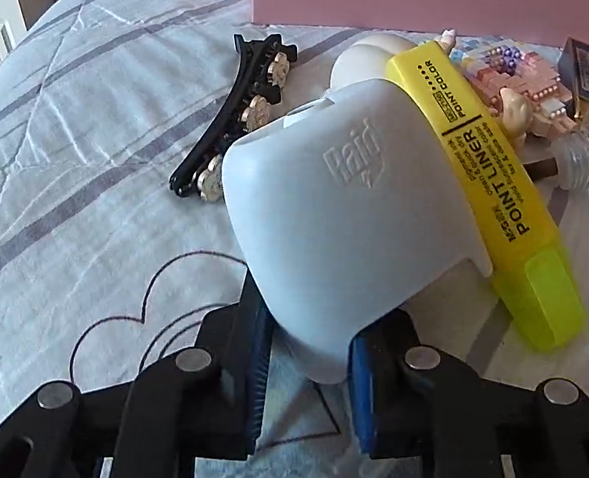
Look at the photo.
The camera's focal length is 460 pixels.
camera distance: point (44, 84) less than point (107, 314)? Nope
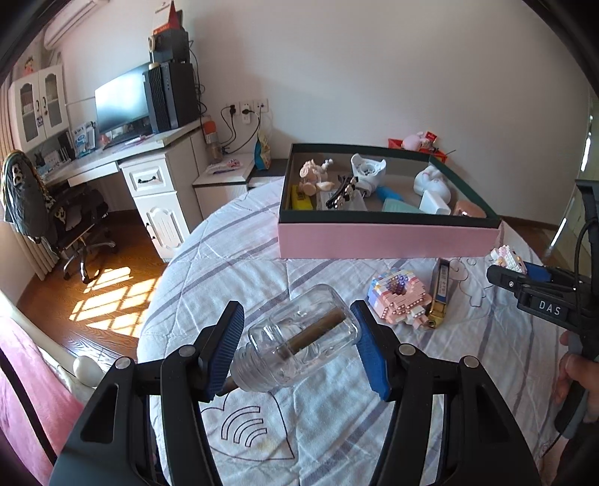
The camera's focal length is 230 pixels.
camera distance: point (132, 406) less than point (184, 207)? Yep
